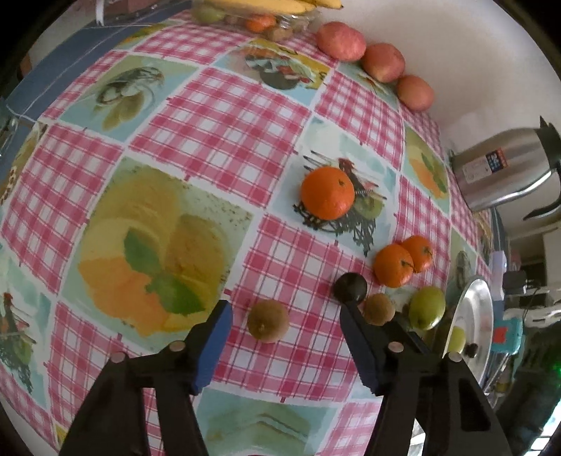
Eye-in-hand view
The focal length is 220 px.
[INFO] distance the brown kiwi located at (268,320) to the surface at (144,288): 8.2 centimetres.
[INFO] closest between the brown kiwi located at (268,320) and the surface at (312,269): The brown kiwi located at (268,320).
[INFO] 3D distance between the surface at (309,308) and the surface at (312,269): 2.9 centimetres.
